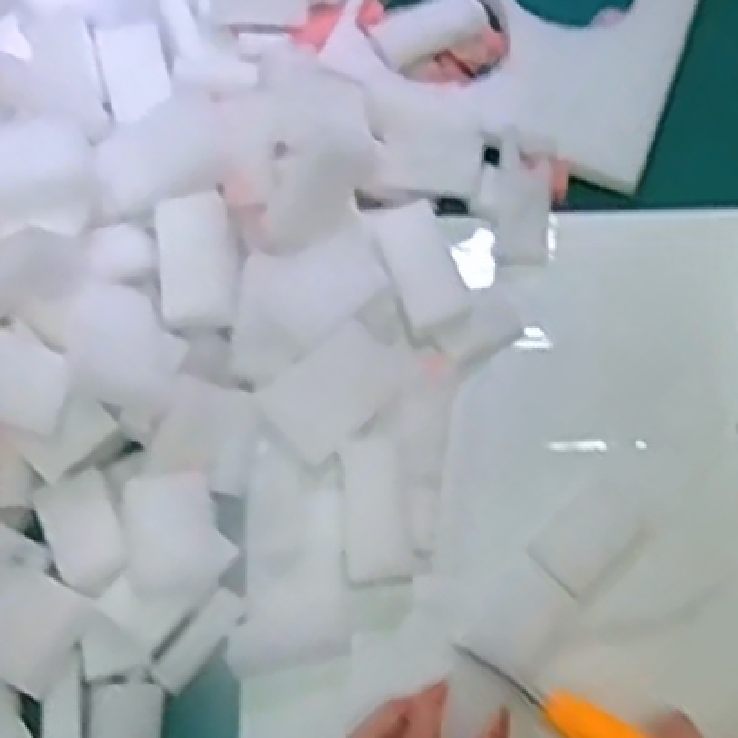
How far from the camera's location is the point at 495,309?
56.8 cm

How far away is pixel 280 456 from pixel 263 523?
3.1cm

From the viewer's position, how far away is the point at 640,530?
0.545 metres

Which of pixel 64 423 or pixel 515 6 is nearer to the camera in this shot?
pixel 64 423

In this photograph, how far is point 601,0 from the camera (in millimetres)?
663

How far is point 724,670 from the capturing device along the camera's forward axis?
0.521 meters

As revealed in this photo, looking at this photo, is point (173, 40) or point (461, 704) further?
point (173, 40)

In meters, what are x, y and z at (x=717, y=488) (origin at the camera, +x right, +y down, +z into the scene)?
(0.162, 0.056, 0.552)

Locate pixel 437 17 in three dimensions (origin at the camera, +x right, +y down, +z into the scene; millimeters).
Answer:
(36, -184, 634)

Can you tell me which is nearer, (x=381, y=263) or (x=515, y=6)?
(x=381, y=263)

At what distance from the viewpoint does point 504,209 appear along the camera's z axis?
604 millimetres

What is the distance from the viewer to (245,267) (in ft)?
1.861

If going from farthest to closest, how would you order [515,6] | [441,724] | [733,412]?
[515,6]
[733,412]
[441,724]

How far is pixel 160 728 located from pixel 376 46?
0.349m

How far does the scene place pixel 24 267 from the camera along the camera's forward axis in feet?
1.699

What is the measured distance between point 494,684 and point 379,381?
0.468 ft

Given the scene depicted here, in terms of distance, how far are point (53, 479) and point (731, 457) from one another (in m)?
0.308

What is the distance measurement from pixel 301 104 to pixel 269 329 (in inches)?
4.72

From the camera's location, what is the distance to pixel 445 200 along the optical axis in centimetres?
61.0

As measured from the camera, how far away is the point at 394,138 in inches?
23.75

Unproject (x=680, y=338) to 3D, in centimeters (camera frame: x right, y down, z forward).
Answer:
(15.1, -1.5, 57.6)

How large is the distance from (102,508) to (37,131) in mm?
168

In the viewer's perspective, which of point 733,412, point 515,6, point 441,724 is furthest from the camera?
point 515,6
